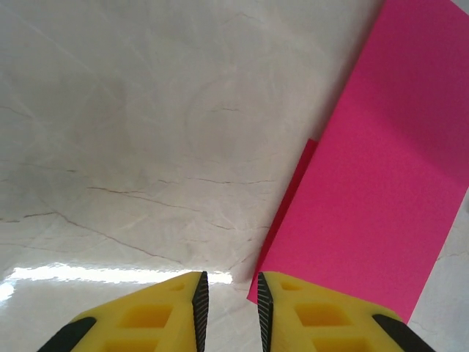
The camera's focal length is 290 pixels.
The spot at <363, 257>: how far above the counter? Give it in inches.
0.7
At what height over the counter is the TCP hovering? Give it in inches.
2.0
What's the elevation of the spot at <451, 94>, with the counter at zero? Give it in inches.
0.7
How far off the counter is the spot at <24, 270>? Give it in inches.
0.0
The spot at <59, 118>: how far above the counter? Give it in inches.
0.0
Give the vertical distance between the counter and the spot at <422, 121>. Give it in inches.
0.6
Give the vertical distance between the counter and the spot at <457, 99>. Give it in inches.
0.8
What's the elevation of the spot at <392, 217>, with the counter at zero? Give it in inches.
0.7
